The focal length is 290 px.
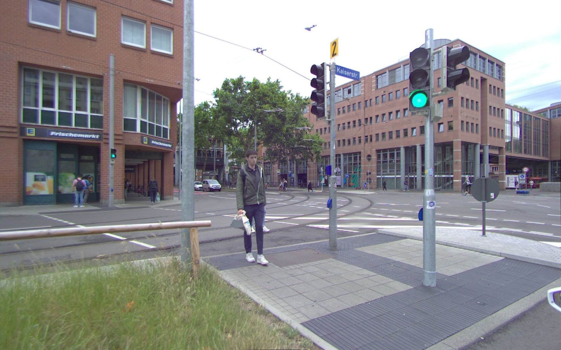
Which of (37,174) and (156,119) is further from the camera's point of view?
(156,119)

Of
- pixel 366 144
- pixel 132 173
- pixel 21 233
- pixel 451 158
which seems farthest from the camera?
pixel 366 144

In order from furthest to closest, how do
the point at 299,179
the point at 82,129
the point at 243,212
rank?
the point at 299,179
the point at 82,129
the point at 243,212

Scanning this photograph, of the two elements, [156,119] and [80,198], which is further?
[156,119]

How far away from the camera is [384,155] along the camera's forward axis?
53998 mm

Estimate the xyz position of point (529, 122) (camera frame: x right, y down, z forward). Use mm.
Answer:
(58564, -12598, 68371)

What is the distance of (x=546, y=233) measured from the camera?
7.81 metres

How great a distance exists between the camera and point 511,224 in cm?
923

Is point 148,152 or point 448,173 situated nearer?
point 148,152

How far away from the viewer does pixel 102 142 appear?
1701cm

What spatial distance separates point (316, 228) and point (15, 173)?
16.4 metres

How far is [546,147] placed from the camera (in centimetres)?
7469

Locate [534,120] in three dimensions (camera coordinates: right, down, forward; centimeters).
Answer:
(6650, -1440, 7584)

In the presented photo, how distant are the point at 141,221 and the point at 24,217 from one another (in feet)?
18.1

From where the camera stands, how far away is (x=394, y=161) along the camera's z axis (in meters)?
48.0

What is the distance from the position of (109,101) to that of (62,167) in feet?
16.4

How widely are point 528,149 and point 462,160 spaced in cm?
3980

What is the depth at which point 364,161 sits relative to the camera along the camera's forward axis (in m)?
53.0

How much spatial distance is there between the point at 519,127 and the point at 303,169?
163 ft

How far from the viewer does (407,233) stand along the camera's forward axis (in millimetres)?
7105

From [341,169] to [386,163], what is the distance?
1061cm

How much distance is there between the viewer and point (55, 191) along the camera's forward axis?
16971mm

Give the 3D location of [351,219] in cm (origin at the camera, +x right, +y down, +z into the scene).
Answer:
(252, 148, 1048)
